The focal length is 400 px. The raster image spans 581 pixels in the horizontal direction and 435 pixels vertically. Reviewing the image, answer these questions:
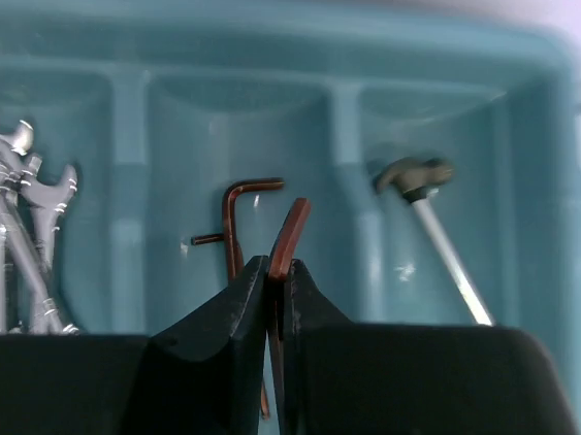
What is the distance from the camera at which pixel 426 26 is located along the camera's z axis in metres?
0.21

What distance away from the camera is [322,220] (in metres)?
0.26

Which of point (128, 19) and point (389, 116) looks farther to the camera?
point (389, 116)

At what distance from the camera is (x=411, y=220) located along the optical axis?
0.940ft

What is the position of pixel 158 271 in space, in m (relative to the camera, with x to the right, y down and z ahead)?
(-0.078, 0.032, 0.237)

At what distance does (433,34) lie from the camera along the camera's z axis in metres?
0.21

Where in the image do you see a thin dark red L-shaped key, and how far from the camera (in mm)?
(292, 230), 124 mm

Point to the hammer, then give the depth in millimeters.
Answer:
(428, 214), 274 millimeters

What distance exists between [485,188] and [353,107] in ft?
0.35

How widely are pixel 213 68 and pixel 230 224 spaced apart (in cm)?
9.1

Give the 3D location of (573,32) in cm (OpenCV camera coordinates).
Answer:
(18.8, -12.3, 26.7)

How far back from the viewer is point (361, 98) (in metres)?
0.25

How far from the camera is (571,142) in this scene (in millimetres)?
232

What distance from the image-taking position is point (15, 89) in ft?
0.69

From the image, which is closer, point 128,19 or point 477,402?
point 477,402

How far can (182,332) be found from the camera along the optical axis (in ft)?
0.26

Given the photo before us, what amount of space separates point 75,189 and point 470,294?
25.8 cm

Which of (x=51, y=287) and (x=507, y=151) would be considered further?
(x=507, y=151)

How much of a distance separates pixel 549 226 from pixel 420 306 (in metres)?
0.10
